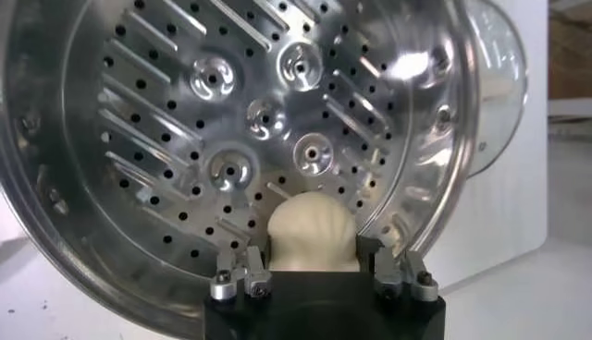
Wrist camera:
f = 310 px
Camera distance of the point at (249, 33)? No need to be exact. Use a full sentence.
The distance from the camera to the point at (249, 33) is 239mm.
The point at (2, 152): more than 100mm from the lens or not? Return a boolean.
True
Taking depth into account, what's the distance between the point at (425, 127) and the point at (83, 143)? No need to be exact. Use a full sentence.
The distance separating the point at (425, 127) and the point at (83, 143) is roughly 271mm.
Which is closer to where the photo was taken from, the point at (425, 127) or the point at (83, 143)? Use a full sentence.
Of the two, the point at (425, 127) and the point at (83, 143), the one nearest the camera is the point at (83, 143).
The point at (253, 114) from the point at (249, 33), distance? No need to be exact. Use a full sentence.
From the point at (253, 114) to the point at (249, 33) it is 62mm.
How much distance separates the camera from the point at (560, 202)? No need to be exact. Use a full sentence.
The distance between the lens and the point at (560, 202) is 782mm.
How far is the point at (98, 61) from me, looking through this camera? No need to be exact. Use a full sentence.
In this image, the depth of the point at (98, 61) is roughly 210mm.
